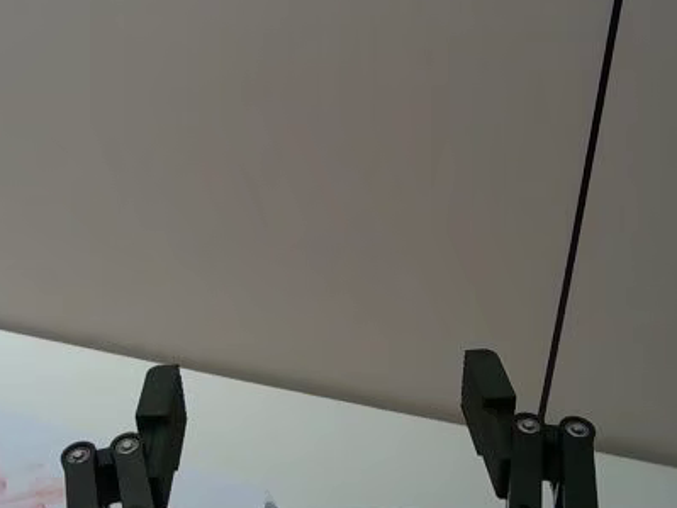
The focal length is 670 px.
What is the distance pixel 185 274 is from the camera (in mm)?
488

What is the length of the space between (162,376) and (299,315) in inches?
12.62

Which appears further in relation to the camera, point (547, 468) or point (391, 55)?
point (391, 55)

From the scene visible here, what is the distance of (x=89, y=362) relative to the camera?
1.663 ft

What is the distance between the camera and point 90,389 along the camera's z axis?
0.480 meters

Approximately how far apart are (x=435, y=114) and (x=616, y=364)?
198 mm

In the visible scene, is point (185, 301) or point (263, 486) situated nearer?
point (263, 486)

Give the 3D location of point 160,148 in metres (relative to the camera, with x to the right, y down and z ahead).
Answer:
(-0.121, -0.071, 0.444)

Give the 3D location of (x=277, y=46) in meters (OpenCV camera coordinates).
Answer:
(-0.037, -0.124, 0.390)

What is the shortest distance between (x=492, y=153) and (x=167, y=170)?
8.49 inches

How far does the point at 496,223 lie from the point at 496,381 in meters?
0.261

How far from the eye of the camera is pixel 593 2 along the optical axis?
0.338 metres

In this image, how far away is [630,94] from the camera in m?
0.355

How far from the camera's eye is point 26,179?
485 millimetres

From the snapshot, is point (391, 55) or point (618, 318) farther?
point (618, 318)

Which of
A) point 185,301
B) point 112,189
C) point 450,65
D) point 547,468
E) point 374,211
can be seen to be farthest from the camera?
point 185,301

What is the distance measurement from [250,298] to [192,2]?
20.7 cm

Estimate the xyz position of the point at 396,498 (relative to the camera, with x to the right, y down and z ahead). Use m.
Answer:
(0.034, 0.147, 0.416)

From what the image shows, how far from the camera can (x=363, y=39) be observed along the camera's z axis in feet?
1.236

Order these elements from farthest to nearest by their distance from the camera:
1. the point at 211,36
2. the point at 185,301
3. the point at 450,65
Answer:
the point at 185,301 → the point at 211,36 → the point at 450,65

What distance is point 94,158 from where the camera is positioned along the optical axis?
46.1 centimetres

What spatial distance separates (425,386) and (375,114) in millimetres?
199

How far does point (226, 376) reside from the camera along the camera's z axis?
1.713 ft
